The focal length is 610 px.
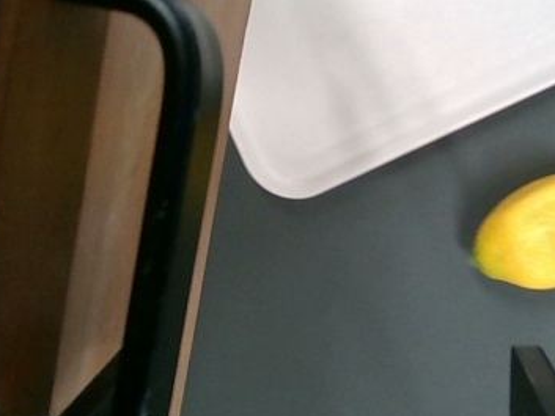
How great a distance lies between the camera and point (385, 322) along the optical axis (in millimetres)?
379

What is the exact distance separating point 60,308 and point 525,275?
241 mm

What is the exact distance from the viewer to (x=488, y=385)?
14.37 inches

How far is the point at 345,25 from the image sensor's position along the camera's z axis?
35.6cm

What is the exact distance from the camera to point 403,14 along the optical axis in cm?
34.4

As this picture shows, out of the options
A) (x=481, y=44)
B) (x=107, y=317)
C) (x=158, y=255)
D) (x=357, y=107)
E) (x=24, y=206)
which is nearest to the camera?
(x=158, y=255)

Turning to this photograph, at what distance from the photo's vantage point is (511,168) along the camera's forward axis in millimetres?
340

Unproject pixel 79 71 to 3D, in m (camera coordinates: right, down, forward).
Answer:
(-0.042, -0.030, 0.135)

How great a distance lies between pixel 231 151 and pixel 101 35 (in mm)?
255

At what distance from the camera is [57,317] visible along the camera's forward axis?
0.149 metres

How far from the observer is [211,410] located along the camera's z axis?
1.399ft

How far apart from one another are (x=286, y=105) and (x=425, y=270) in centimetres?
13.2

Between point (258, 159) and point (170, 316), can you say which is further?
point (258, 159)

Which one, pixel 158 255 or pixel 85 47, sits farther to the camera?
pixel 85 47

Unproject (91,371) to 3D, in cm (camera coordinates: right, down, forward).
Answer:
(-4.7, 4.2, 16.9)

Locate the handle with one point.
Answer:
[178, 228]

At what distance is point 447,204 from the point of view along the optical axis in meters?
0.356

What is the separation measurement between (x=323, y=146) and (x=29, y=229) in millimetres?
256
